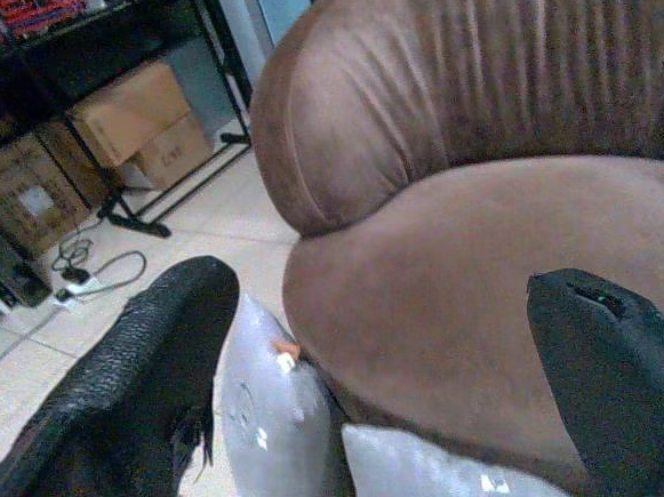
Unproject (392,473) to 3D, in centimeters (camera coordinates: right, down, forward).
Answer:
(6.3, 23.5, 48.3)

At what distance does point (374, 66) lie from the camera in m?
0.741

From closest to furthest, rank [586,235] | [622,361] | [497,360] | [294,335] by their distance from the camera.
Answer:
[622,361], [497,360], [586,235], [294,335]

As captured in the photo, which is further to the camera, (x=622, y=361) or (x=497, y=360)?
(x=497, y=360)

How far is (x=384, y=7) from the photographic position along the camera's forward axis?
74.5cm

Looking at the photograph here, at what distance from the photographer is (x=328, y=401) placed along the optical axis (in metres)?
0.600

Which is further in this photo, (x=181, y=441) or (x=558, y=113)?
(x=558, y=113)

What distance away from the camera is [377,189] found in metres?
0.784

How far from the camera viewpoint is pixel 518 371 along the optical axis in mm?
473

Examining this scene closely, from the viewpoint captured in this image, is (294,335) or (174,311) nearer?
(174,311)

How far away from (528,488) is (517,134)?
1.830 feet

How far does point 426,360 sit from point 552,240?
22.7 cm

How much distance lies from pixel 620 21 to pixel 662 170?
0.223 metres

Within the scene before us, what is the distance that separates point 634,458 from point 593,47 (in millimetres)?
772

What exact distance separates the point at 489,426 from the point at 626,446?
17.48 inches

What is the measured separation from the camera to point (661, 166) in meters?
0.678

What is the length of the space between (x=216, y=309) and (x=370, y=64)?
2.369ft

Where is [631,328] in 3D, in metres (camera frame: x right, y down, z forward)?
(0.045, 0.012, 0.068)

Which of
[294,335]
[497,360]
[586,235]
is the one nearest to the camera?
[497,360]

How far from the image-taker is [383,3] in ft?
2.446

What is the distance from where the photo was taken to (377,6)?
0.744 m

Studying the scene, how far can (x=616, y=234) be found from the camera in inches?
22.03

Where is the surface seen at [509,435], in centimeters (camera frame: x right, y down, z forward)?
(17.7, 18.7, 45.9)
